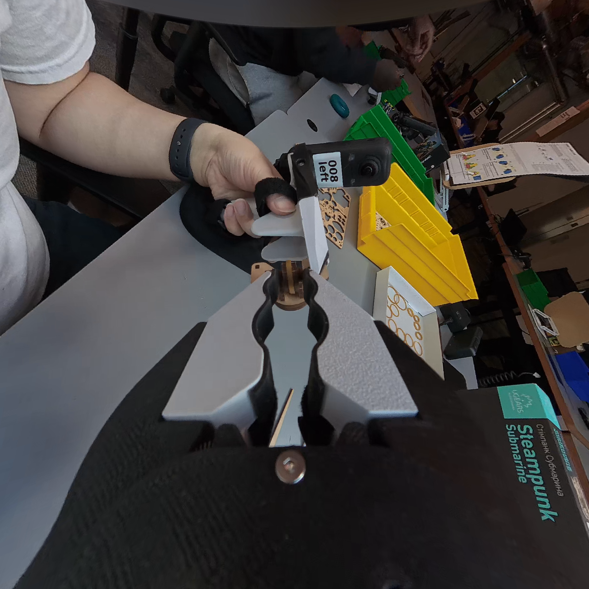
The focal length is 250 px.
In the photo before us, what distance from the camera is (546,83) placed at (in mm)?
4700

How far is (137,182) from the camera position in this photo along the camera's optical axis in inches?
14.40

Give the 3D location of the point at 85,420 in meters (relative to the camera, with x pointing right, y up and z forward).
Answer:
(-0.148, -0.089, 0.175)

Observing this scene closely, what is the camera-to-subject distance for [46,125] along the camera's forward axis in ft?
0.856

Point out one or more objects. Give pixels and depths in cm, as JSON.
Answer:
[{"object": "small wooden sub-assembly", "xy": [289, 288], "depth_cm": 14.5}, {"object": "grey table", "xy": [111, 318], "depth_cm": 20.7}, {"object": "cut-out plywood sheet", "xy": [334, 213], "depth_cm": 49.5}, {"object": "dark box", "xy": [525, 471], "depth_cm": 26.0}]

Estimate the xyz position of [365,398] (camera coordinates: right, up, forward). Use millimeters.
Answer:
(19, -28, 67)

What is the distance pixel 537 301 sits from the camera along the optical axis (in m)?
1.857

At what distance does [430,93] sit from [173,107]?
5.558 m

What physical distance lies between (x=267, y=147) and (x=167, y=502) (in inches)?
19.63

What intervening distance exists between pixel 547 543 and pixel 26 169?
4.763ft

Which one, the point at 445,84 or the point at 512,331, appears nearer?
the point at 512,331

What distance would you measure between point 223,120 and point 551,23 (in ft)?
22.437

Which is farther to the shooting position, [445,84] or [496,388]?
[445,84]

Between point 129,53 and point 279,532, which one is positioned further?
point 129,53

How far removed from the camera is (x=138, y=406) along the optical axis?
0.215ft

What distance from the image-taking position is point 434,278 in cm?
51.5

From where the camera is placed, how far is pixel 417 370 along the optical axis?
75mm

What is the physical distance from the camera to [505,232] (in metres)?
2.134
